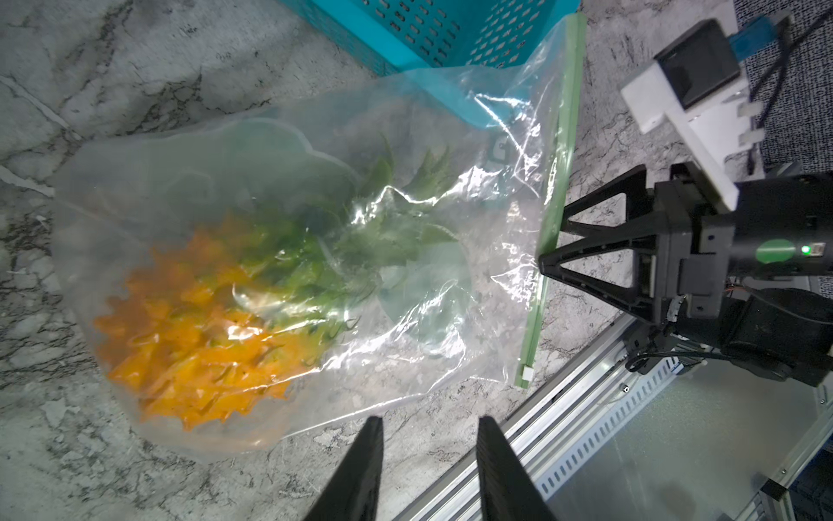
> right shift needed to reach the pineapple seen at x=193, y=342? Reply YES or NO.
NO.
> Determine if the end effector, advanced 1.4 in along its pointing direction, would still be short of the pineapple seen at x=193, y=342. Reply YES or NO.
YES.
